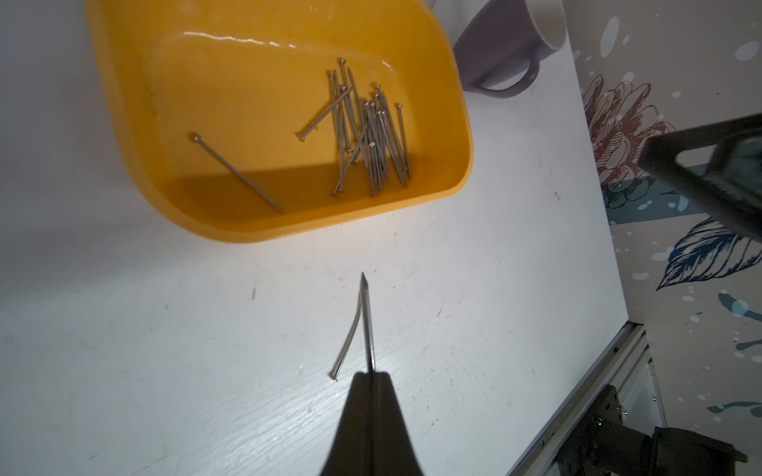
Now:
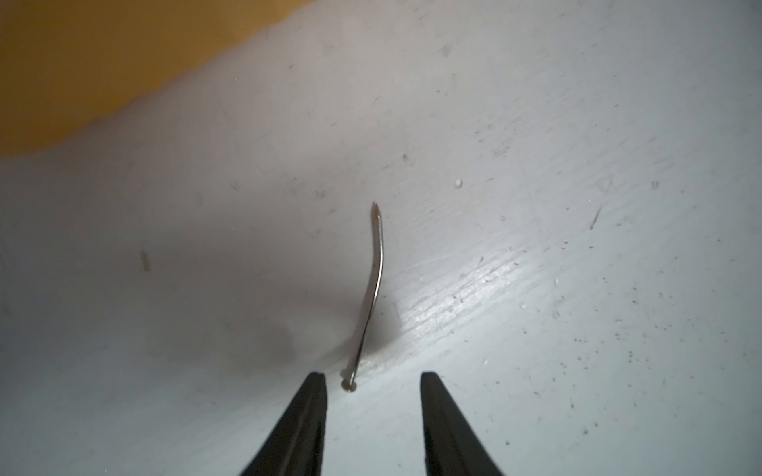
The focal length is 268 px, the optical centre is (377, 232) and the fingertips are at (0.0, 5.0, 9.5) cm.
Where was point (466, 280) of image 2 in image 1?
[391, 331]
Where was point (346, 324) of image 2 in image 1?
[338, 345]
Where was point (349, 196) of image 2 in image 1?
[352, 282]
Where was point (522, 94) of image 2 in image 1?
[418, 256]
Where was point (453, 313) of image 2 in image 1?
[383, 347]
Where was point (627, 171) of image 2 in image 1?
[450, 294]
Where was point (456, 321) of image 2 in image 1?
[384, 351]
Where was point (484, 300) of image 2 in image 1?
[396, 342]
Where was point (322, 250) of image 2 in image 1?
[335, 304]
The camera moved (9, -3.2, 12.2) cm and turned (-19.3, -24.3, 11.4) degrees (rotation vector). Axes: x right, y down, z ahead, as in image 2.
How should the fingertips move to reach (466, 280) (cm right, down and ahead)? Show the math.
Same point in image 1: (391, 331)
Lens distortion: small
With the camera's turn undone = (391, 331) rotated by (19.3, 24.3, -11.4) degrees = (523, 225)
Disparity in x = 523 - 466 = 57 px
Pixels from centre = 523 - 377 = 146 px
Depth = (focal length · move right - pixels from centre · move ahead) / disparity = (268 · 9 - 146 · 12.2) / 57 = (2412 - 1781.2) / 57 = 630.8 / 57 = 11.1 cm
Right of the camera = (x - centre x) · depth / focal length = (466 - 377) · 11.1 / 268 = 3.7 cm
Down from the camera = (y - centre y) · depth / focal length = (280 - 232) · 11.1 / 268 = 2.0 cm
Offset = (right, down, depth) - fingertips = (3.7, 2.0, 11.1) - (0.0, 5.0, 9.5) = (3.7, -3.0, 1.6) cm
Between the fingers? no
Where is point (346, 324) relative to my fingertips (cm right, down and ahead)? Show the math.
Same point in image 1: (338, 345)
Lens distortion: small
With the camera's turn undone = (338, 345) rotated by (19.3, 24.3, -11.4) degrees = (467, 244)
Disparity in x = 467 - 346 = 121 px
Pixels from centre = 467 - 377 = 90 px
Depth = (focal length · move right - pixels from centre · move ahead) / disparity = (268 · 9 - 90 · 12.2) / 121 = (2412 - 1098) / 121 = 1314 / 121 = 10.9 cm
Right of the camera ≈ -1.3 cm
Down from the camera ≈ 3.5 cm
Offset = (right, down, depth) - fingertips = (-1.3, 3.5, 10.9) - (0.0, 5.0, 9.5) = (-1.3, -1.5, 1.4) cm
Between the fingers? no
